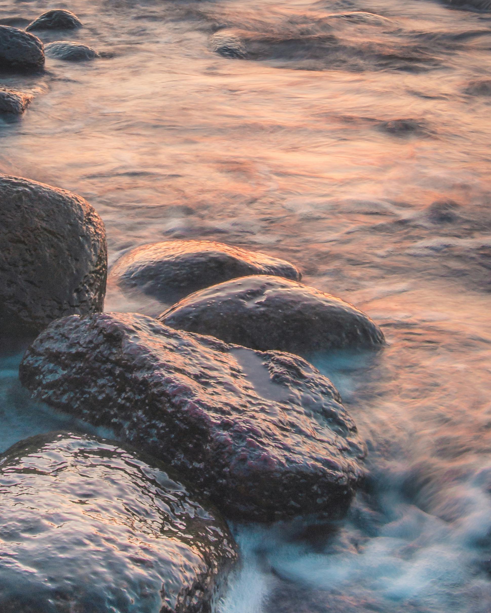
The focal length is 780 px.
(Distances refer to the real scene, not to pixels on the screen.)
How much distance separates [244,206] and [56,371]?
1700mm

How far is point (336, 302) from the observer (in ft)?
8.99

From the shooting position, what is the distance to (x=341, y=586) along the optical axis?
1.89 metres

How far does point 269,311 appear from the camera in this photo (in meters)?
2.55

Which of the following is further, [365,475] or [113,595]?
[365,475]

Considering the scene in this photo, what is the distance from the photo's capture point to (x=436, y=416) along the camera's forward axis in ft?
8.05

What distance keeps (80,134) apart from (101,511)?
10.8 feet

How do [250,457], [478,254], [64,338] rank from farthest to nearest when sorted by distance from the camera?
1. [478,254]
2. [64,338]
3. [250,457]

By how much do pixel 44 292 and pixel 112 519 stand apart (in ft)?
3.53

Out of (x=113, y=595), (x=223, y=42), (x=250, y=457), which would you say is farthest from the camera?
(x=223, y=42)

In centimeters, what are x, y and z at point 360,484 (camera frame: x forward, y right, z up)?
(215, 30, -47)

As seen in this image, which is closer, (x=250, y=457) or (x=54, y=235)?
(x=250, y=457)

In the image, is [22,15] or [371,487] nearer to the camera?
[371,487]

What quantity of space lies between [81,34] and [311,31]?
6.98 feet

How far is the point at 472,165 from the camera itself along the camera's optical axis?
4.30 meters

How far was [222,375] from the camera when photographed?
2179mm

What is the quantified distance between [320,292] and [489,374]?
0.61 metres

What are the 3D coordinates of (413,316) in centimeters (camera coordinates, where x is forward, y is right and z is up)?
(296, 62, -3)

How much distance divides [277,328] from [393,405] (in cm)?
43

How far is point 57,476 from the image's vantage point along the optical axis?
68.1 inches

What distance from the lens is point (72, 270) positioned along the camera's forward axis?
2.56 meters

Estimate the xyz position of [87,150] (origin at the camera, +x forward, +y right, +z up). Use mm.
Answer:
(4307, -899, 887)

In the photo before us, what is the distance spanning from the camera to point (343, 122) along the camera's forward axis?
489cm
